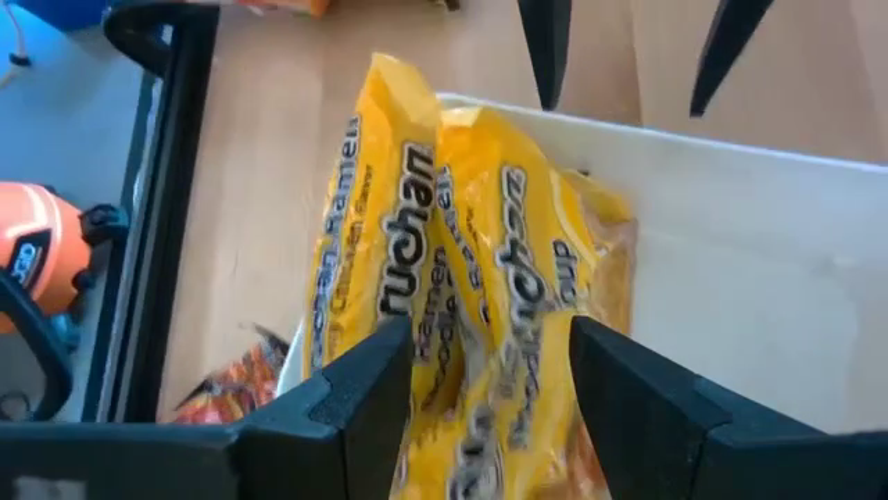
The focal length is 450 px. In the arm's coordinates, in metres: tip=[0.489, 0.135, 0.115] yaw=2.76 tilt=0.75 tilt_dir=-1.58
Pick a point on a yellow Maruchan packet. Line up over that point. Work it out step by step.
Yellow Maruchan packet: pixel (380, 272)
Going straight down, the gripper lands at: (496, 337)
Gap right in the picture ≈ -0.028 m
Gap up in the picture ≈ 0.017 m
Picture right, in the arm's axes = (cos(yaw), sin(yaw)) = (cos(2.76), sin(2.76)) = (-0.928, 0.372)
Picture up, in the arm's axes = (-sin(yaw), cos(yaw)) = (-0.372, -0.928)
Move = gap right * picture right + gap up * picture up = -0.028 * (-0.928, 0.372) + 0.017 * (-0.372, -0.928) = (0.020, -0.026) m
New position = tip + move = (0.489, 0.135) + (0.020, -0.026) = (0.509, 0.109) m
Distance to move = sqrt(0.020^2 + (-0.026)^2) = 0.033 m
Lined up before the move (within 0.02 m)? 0.033 >= 0.02, so no
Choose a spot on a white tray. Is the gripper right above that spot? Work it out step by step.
White tray: pixel (759, 306)
Going straight down, the gripper lands at: (496, 337)
Gap right in the picture ≈ 0.090 m
Gap up in the picture ≈ 0.022 m
Picture right, in the arm's axes = (cos(yaw), sin(yaw)) = (cos(2.76), sin(2.76)) = (-0.928, 0.372)
Picture up, in the arm's axes = (-sin(yaw), cos(yaw)) = (-0.372, -0.928)
Move = gap right * picture right + gap up * picture up = 0.090 * (-0.928, 0.372) + 0.022 * (-0.372, -0.928) = (-0.092, 0.013) m
New position = tip + move = (0.489, 0.135) + (-0.092, 0.013) = (0.397, 0.148) m
Distance to move = sqrt((-0.092)^2 + 0.013^2) = 0.093 m
Lined up (within 0.02 m)? 0.093 >= 0.02, so no
